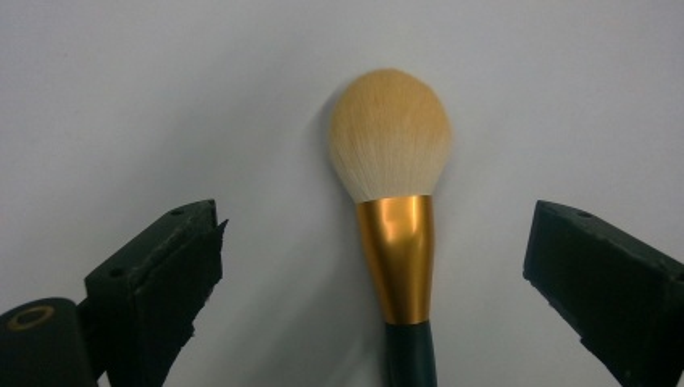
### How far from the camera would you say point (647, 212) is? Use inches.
Roughly 6.1 inches.

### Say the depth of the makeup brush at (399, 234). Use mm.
Around 127 millimeters.

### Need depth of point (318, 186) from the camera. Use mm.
That's 152 millimeters.

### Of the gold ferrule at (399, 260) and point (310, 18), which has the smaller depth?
The gold ferrule at (399, 260) is nearer the lens.

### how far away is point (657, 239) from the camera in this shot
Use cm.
The depth is 15.4 centimeters.

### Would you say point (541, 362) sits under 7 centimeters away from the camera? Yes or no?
No.

